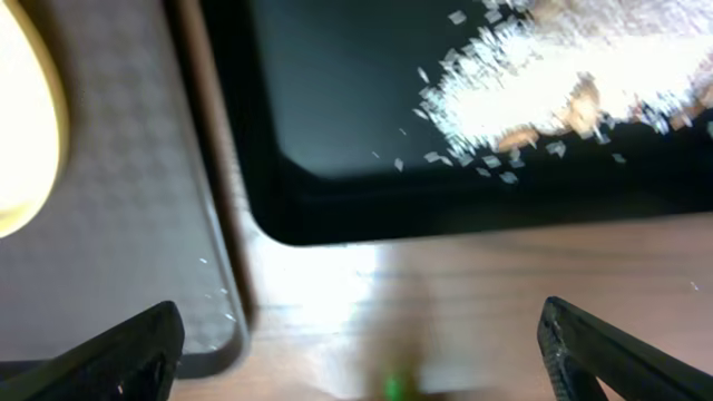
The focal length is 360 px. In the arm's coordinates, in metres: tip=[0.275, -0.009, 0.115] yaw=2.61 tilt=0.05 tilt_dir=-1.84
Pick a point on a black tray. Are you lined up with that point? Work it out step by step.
Black tray: pixel (320, 59)
Going straight down, the gripper lands at: (357, 178)
Offset right in the picture ≈ -0.020 m
Offset up in the picture ≈ 0.065 m
Picture right, in the arm's axes = (cos(yaw), sin(yaw)) = (cos(2.61), sin(2.61)) = (-0.862, 0.507)
Picture up, in the arm's axes = (-sin(yaw), cos(yaw)) = (-0.507, -0.862)
Move = offset right × picture right + offset up × picture up = -0.020 × (-0.862, 0.507) + 0.065 × (-0.507, -0.862) = (-0.016, -0.066) m
Goal = tip + move = (0.275, -0.009) + (-0.016, -0.066) = (0.259, -0.075) m
Length of the move = √((-0.016)² + (-0.066)²) = 0.068 m
Lined up (within 0.02 m)? 0.068 ≥ 0.02, so no
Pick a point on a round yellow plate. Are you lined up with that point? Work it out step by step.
Round yellow plate: pixel (33, 105)
Going straight down, the gripper lands at: (357, 178)
Offset right in the picture ≈ -0.178 m
Offset up in the picture ≈ 0.042 m
Picture right, in the arm's axes = (cos(yaw), sin(yaw)) = (cos(2.61), sin(2.61)) = (-0.862, 0.507)
Picture up, in the arm's axes = (-sin(yaw), cos(yaw)) = (-0.507, -0.862)
Move = offset right × picture right + offset up × picture up = -0.178 × (-0.862, 0.507) + 0.042 × (-0.507, -0.862) = (0.132, -0.126) m
Goal = tip + move = (0.275, -0.009) + (0.132, -0.126) = (0.407, -0.135) m
Length of the move = √(0.132² + (-0.126)²) = 0.182 m
Lined up (within 0.02 m)? 0.182 ≥ 0.02, so no
